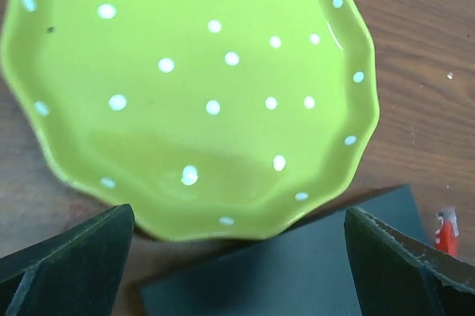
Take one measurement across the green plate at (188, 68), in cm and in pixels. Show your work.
Physical size ≈ 18.9 cm
Edges: (8, 84), (375, 84)
Apparent size = 375 − 8 = 367 px
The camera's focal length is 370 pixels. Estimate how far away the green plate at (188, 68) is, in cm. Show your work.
Depth = focal length × physical size ÷ apparent size = 370 × 18.9 ÷ 367 = 19.1 cm
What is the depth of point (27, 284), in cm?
8.0
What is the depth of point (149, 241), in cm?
17.7
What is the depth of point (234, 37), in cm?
20.7
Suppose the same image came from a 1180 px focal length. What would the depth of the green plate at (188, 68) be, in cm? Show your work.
Depth = focal length × physical size ÷ apparent size = 1180 × 18.9 ÷ 367 = 60.8 cm
